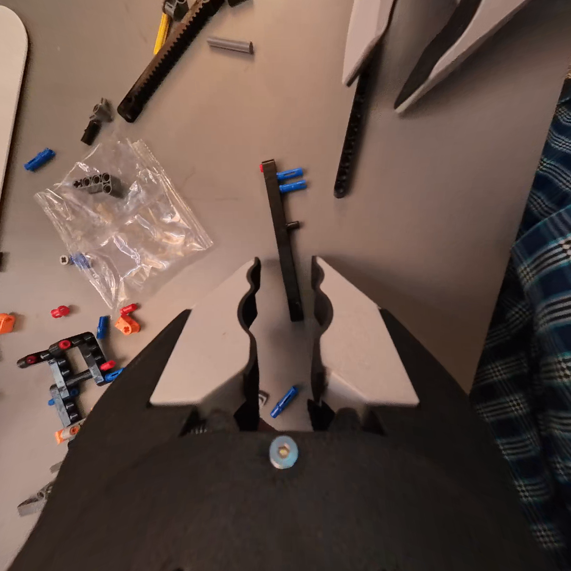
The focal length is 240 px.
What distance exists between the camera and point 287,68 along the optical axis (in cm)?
15.4

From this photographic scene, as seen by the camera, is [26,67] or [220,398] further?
[26,67]

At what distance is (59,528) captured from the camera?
4.3 centimetres

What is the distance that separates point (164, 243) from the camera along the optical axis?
0.551 ft

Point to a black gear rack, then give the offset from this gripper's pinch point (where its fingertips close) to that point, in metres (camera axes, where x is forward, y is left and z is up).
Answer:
(166, 58), offset (0.006, 0.078, 0.134)

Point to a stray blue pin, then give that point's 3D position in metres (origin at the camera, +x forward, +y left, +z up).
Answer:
(39, 159), at (0.176, 0.180, 0.093)

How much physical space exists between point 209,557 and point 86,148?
0.239 metres

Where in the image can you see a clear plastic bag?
[120, 222]

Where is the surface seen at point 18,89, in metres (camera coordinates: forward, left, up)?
(0.178, 0.199, 0.146)

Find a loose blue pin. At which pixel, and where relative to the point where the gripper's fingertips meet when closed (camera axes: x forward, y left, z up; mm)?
(284, 401), offset (2, 1, -90)

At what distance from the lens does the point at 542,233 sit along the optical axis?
99 millimetres

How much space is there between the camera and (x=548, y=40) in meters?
0.132

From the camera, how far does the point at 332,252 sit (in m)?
0.153

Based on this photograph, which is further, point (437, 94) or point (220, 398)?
point (437, 94)

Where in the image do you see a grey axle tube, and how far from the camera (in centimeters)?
[230, 45], 15.5 centimeters

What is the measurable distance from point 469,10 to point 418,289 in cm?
12.5

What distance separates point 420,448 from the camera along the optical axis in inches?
2.09

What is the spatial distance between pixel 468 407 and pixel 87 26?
1.015ft

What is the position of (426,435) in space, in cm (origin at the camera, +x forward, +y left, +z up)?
(5.6, -3.3, -3.5)

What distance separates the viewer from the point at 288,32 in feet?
0.502

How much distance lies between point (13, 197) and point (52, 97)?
0.081 metres

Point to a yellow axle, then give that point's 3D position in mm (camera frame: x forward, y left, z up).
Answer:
[161,32], at (160, 83, 169)

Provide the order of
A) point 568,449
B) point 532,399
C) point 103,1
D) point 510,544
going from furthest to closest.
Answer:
1. point 103,1
2. point 532,399
3. point 568,449
4. point 510,544
